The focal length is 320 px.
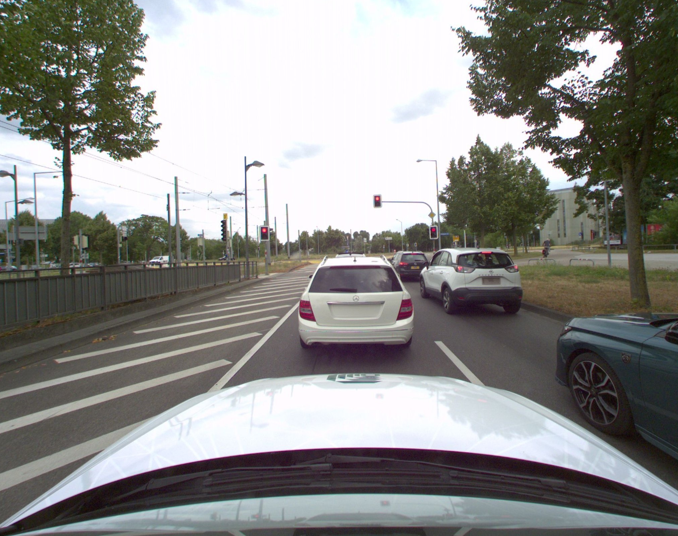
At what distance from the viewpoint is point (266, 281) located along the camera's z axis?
56.6 ft

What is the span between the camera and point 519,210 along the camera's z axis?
35069 mm

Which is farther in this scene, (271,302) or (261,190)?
(261,190)

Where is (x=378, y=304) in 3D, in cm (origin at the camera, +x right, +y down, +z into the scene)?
(55, 49, 443)

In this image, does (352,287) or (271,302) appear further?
(271,302)

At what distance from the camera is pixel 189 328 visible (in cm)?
670

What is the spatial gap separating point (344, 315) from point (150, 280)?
6.70 metres

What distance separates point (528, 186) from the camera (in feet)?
116

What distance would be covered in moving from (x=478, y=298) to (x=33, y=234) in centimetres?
3850

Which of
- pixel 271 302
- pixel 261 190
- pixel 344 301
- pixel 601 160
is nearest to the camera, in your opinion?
pixel 344 301

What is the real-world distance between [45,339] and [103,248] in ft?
258

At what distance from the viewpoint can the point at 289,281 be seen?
673 inches

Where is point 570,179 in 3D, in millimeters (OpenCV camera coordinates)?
(6268, -2348, 8435)

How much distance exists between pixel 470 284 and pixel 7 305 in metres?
8.37

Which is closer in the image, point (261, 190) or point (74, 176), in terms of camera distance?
point (74, 176)

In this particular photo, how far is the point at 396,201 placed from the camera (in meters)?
24.0

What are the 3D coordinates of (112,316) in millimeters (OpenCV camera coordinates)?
(-4837, 1021, 7195)

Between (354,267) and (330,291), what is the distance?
19.2 inches

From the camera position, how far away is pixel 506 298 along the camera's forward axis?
282 inches

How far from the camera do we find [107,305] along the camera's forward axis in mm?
7202

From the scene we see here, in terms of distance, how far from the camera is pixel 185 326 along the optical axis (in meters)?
7.02

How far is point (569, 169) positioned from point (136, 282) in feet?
37.1

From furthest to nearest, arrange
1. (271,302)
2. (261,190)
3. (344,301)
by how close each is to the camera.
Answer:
(261,190)
(271,302)
(344,301)
